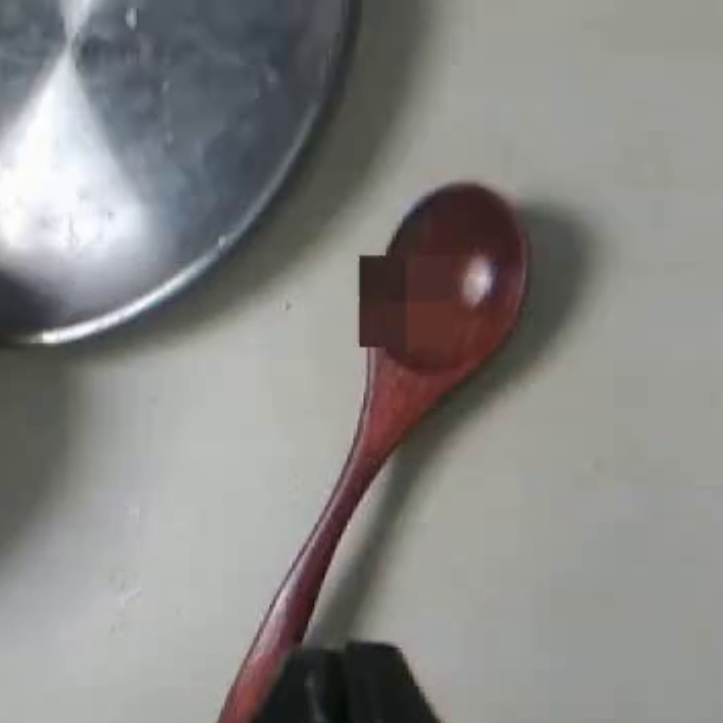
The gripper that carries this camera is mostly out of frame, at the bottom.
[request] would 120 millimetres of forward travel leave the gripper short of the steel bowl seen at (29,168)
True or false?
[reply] true
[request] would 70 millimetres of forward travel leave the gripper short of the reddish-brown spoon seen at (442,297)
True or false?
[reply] true
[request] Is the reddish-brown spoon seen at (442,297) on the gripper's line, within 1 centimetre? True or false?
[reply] false
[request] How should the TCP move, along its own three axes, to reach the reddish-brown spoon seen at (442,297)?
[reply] It's 25 millimetres right, 21 millimetres up and 142 millimetres forward in the gripper's frame.
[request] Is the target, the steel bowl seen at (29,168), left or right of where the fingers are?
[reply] That's left.
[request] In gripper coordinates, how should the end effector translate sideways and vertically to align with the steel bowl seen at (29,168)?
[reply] The sideways and vertical offset from the gripper's axis to the steel bowl seen at (29,168) is 96 millimetres left and 44 millimetres up.
